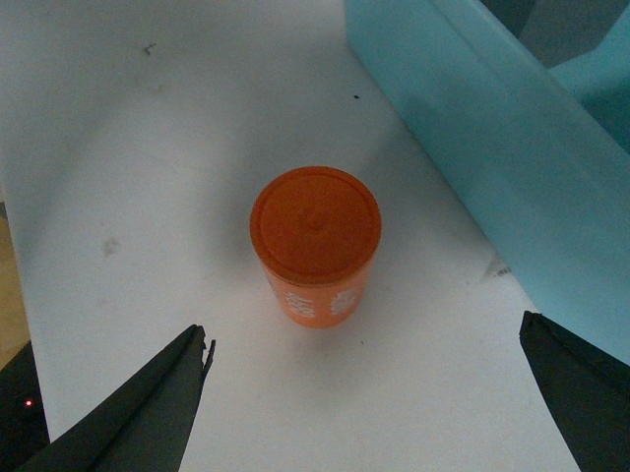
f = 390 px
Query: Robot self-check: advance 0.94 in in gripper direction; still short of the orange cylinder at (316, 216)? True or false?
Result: True
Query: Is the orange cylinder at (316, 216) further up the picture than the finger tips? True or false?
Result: True
